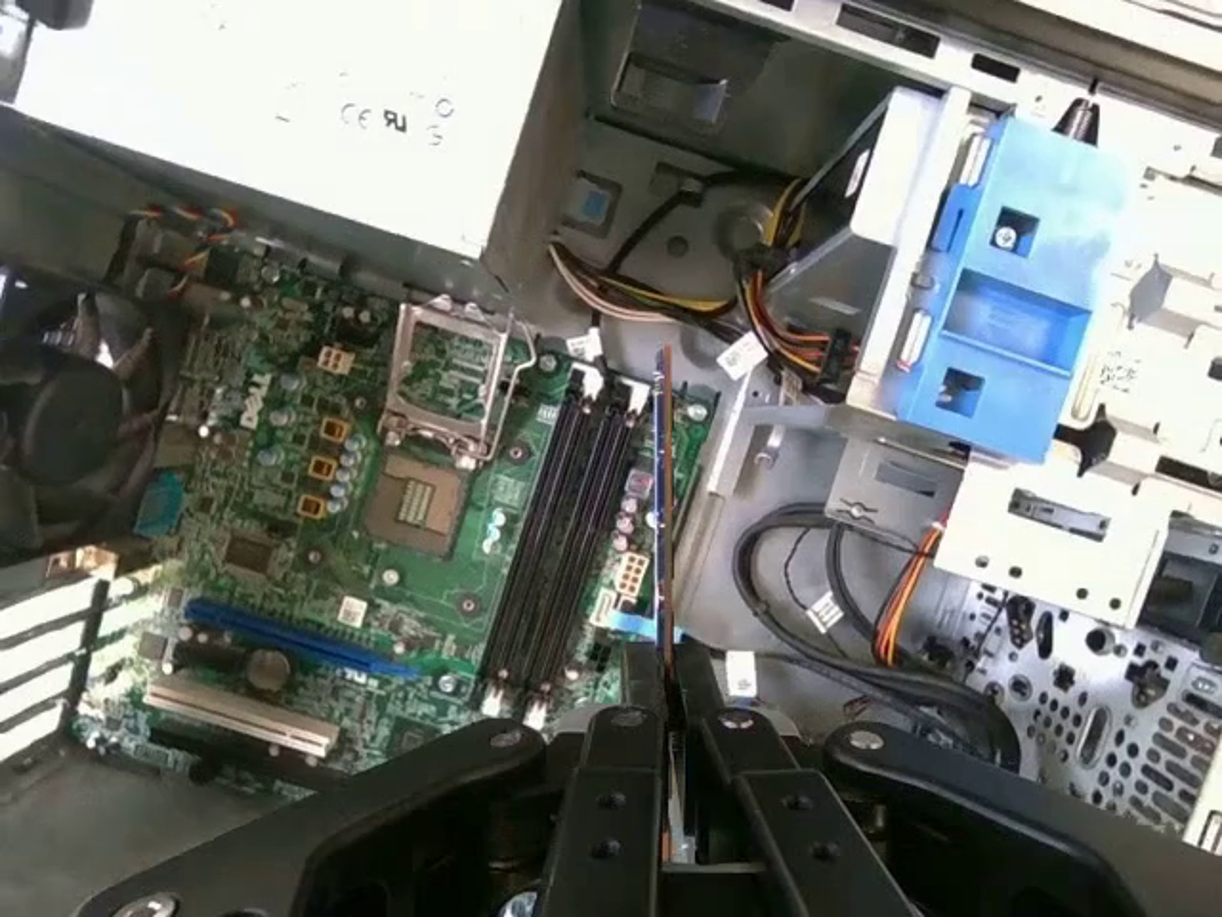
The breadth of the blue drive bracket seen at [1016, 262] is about 4.5 cm.
